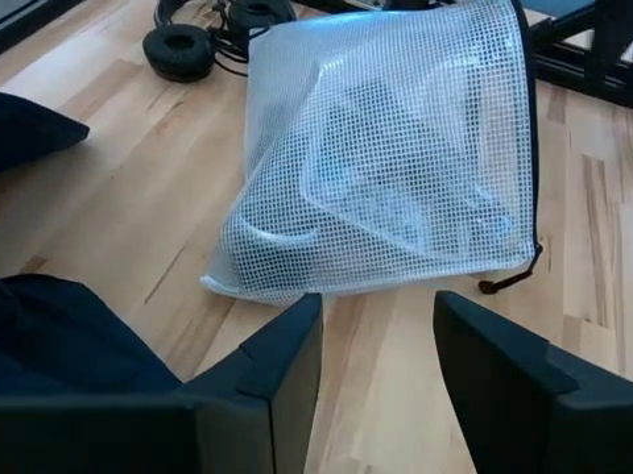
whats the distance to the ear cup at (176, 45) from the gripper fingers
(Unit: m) About 0.444 m from the ear cup at (176, 45).
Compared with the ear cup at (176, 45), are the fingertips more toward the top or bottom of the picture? The fingertips are closer to the bottom edge than the ear cup at (176, 45).
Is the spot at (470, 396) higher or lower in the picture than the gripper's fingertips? The spot at (470, 396) is lower in the picture.
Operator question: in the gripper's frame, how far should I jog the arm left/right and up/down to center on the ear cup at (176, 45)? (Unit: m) Move 0.188 m to the left and 0.097 m up.
